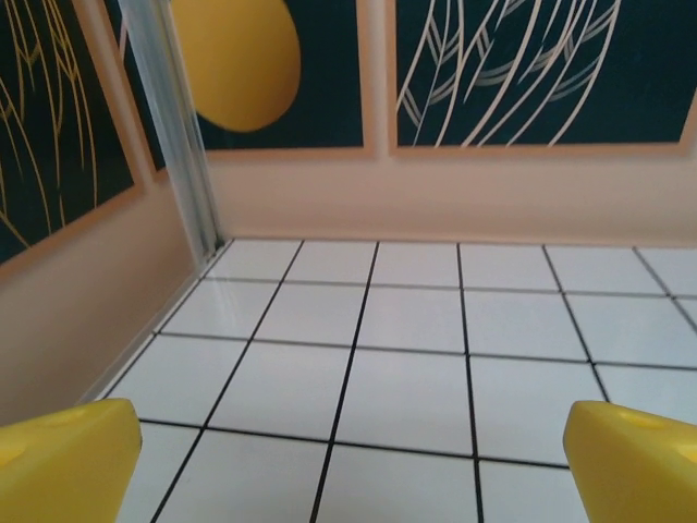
Which is at less depth: the spot at (241, 406) or the spot at (260, 41)? Reply in plain English. The nearer to the camera, of the spot at (241, 406) and the spot at (260, 41), is the spot at (241, 406).
Compute the depth of the spot at (72, 47) in camera coordinates. Reply in plain English. The camera depth at the spot at (72, 47) is 0.406 meters.
Estimate the real-world distance between the spot at (241, 406) and the spot at (367, 238). Reply in plain English. The spot at (241, 406) and the spot at (367, 238) are 0.314 meters apart.
Which has the lower depth value, the spot at (173, 305) or the spot at (58, 482)? Reply in plain English. Measured from the camera, the closer of the spot at (173, 305) and the spot at (58, 482) is the spot at (58, 482).
Depth estimate for the spot at (178, 144), please. Reply in plain English. The distance from the camera to the spot at (178, 144) is 0.551 meters.
the depth at the spot at (367, 238)? Reply in plain English. Measured from the camera, the spot at (367, 238) is 0.594 meters away.
What's the as-the-crow-flies distance from the spot at (178, 144) to the spot at (173, 305)? Reply in plain English. distance from the spot at (178, 144) to the spot at (173, 305) is roughly 0.215 meters
